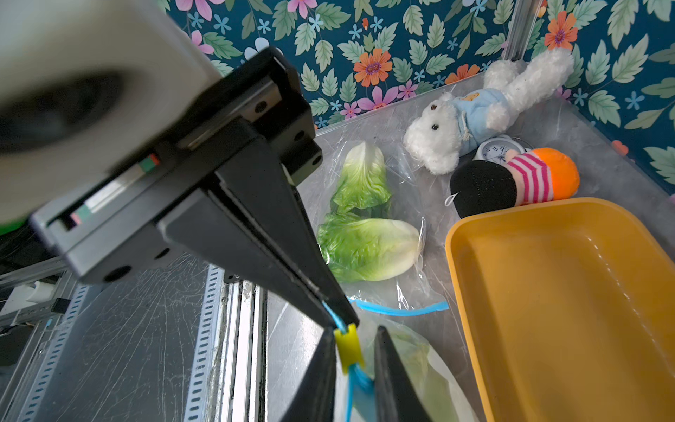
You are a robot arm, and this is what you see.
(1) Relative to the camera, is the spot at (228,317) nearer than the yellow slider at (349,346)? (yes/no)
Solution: No.
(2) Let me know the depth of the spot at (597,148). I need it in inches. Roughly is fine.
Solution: The depth is 18 inches.
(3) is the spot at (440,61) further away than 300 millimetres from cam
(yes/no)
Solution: Yes.
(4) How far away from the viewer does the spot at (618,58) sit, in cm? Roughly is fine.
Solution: 40 centimetres, roughly.
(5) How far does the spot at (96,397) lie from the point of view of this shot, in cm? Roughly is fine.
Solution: Estimated at 45 centimetres.
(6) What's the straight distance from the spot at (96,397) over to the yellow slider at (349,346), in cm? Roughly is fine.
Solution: Around 66 centimetres.
